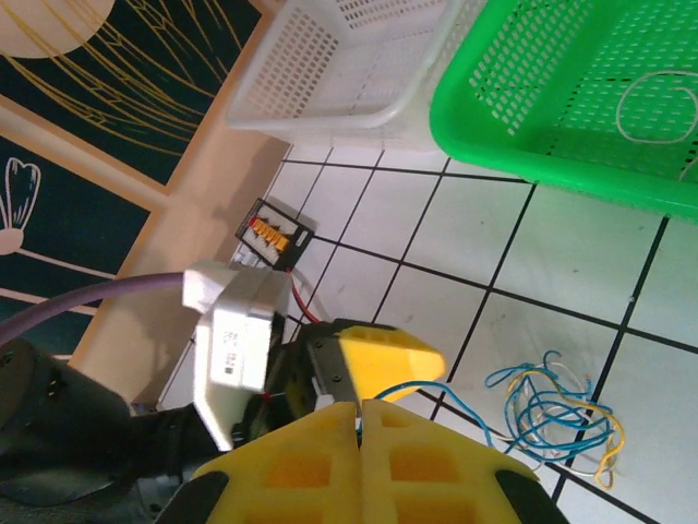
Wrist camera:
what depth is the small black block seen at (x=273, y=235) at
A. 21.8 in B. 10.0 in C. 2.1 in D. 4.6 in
A.

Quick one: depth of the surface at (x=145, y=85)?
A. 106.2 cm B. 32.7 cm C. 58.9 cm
C.

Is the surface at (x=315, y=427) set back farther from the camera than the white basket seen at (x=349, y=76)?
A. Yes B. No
B.

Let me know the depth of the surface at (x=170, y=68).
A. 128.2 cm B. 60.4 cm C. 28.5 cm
B.

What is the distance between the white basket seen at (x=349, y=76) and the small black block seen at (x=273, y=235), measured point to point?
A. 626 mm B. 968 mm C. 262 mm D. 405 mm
C.

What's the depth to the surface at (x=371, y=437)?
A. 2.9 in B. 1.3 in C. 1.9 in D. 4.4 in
A.

